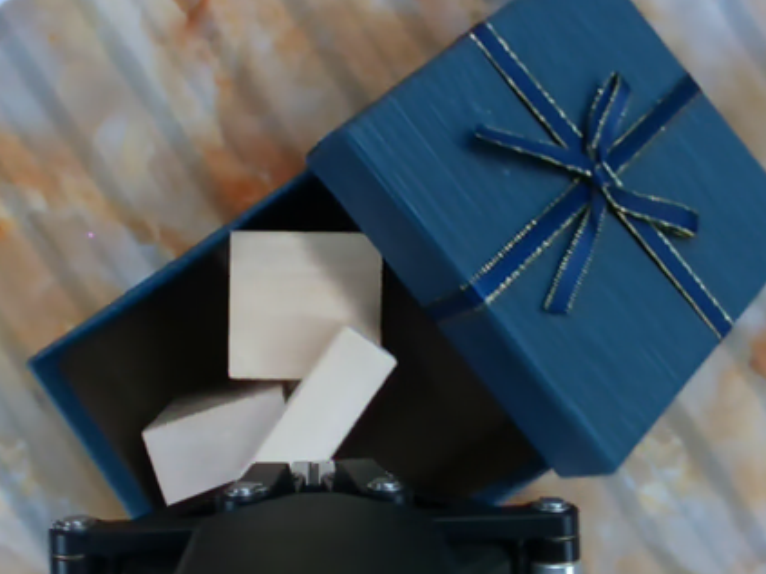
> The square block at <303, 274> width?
5.9 centimeters
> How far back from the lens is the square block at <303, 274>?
32.1 centimeters
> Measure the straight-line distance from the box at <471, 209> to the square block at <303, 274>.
7.2 centimeters
